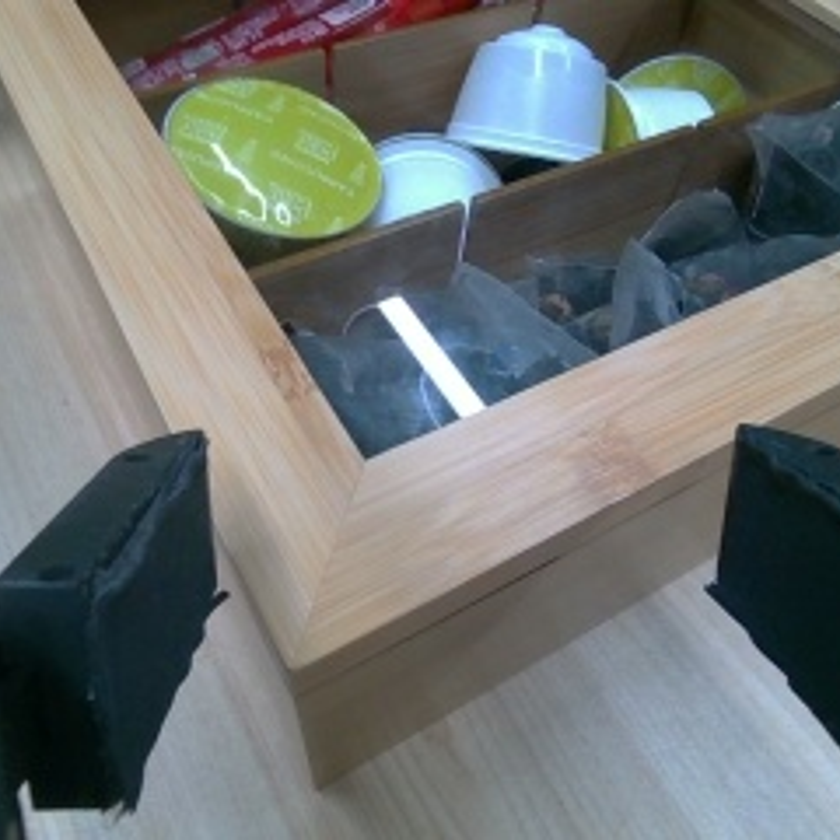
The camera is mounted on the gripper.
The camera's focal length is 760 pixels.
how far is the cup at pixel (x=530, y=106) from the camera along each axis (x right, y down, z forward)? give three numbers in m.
(0.035, -0.084, 0.205)
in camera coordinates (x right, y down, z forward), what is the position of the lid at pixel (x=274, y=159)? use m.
(-0.030, -0.062, 0.180)
